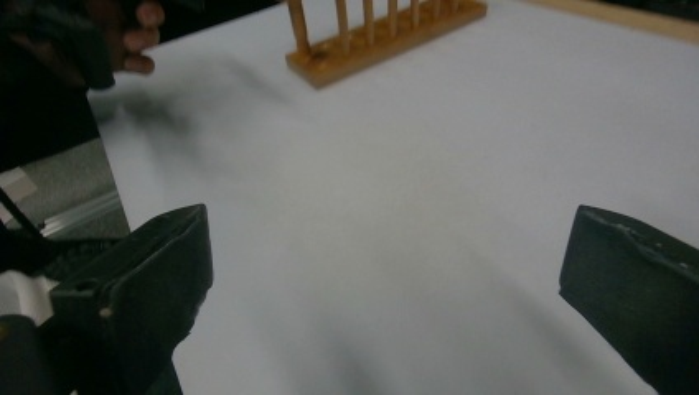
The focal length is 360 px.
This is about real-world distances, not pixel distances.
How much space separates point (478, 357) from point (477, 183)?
0.121 meters

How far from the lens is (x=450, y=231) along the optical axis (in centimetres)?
22.6

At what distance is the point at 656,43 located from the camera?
346 mm

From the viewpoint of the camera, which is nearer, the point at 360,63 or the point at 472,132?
the point at 472,132

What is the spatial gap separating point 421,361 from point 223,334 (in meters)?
0.105

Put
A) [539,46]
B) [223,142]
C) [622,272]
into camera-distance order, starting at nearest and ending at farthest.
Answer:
[622,272]
[223,142]
[539,46]

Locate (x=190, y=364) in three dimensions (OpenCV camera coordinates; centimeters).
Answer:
(-8.2, 8.7, 18.4)

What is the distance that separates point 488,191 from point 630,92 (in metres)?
0.173

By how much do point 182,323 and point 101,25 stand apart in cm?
32.6

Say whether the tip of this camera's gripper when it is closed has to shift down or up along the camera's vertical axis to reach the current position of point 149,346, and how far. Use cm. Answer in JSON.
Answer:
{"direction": "down", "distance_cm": 2.0}

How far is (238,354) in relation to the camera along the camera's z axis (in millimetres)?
185

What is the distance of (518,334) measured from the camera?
0.179m

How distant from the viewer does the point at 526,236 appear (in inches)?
8.57

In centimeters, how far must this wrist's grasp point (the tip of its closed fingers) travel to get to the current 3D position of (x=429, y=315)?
10.2

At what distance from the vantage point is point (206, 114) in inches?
13.91

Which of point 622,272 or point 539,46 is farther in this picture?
point 539,46

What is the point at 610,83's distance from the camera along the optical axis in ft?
1.024

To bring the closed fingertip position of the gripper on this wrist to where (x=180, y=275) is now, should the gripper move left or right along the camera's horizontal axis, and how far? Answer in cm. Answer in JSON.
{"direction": "left", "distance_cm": 4.3}

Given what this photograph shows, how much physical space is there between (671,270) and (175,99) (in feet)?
1.364

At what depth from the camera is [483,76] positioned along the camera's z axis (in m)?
0.344

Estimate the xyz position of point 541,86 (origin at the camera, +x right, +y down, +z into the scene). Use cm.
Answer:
(17.4, -10.0, 32.1)

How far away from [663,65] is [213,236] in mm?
410

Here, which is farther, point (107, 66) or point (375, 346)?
point (107, 66)

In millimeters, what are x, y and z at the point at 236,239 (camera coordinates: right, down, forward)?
(-75, 28, 239)

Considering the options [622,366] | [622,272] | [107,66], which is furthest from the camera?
[107,66]

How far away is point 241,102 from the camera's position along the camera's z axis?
0.362m

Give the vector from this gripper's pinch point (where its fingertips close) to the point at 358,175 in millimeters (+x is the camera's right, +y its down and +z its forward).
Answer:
(-2, -23, 158)
